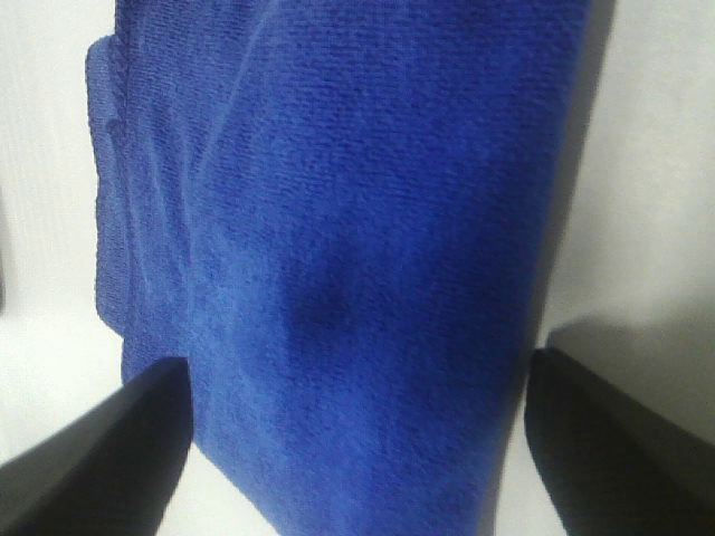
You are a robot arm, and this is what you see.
How far into the scene is pixel (x=515, y=248), counting from the camera, in metres? Leave out the unit. Answer: 0.096
How far into the scene is pixel (x=194, y=513), counting from the camera, in metres? Leave out the unit. Answer: 0.196
How far into the scene is pixel (x=5, y=173), counting from the camera, in metres? Leave out the unit. Answer: 0.249
How far into the scene is pixel (x=658, y=417), counting from the camera, in metres? Leave out the unit. Answer: 0.089
How far into the scene is pixel (x=11, y=160), counting from the camera, in metres? Leave out the unit. Answer: 0.242
How far into the scene is pixel (x=693, y=269), counting from the camera, in metres? Leave out the unit. Answer: 0.083
how far away is pixel (x=125, y=515) from the camera in this shot
I need it in metres. Leave out the unit. Answer: 0.089
